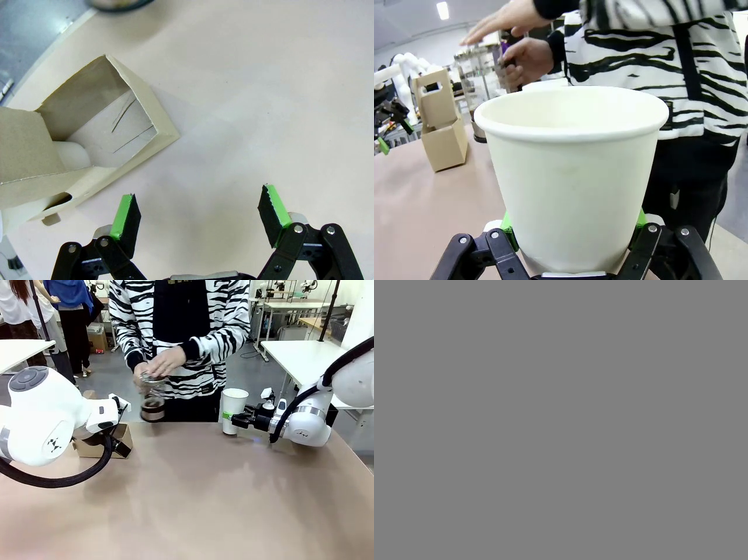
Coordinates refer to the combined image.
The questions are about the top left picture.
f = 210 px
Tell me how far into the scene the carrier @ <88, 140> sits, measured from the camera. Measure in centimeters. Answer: 25.6
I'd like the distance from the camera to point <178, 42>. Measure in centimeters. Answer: 24.7
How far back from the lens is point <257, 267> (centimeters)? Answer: 21.8
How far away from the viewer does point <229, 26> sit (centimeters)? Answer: 23.9
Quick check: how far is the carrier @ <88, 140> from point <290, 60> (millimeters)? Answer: 276
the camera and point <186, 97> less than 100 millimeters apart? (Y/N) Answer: N
